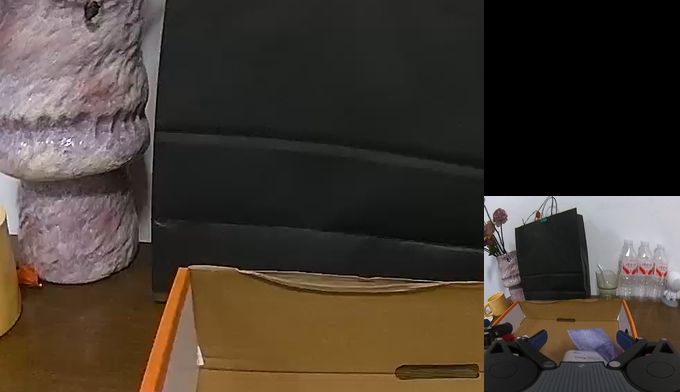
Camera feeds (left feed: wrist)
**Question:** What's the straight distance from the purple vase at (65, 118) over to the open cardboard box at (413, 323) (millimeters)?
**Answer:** About 269 millimeters.

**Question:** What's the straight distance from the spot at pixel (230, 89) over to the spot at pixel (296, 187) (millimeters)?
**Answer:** About 81 millimeters.

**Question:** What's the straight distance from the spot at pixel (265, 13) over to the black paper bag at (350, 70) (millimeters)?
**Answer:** About 68 millimeters.

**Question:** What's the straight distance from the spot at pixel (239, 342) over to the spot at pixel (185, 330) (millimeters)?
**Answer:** About 49 millimeters.

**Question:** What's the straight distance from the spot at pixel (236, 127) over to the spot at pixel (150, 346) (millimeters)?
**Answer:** About 157 millimeters.

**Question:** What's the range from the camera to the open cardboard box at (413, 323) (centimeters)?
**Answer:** About 29.4 centimeters.

